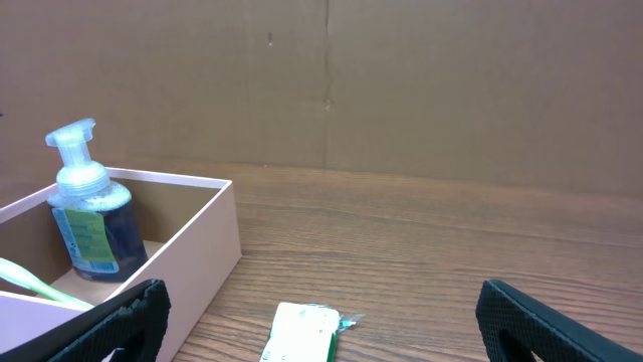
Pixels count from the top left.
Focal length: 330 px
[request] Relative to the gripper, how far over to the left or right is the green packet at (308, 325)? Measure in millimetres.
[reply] left 9 mm
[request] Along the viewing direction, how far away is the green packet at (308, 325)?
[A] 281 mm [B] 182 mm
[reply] A
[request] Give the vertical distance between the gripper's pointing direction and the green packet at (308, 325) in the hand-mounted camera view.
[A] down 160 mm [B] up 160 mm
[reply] A
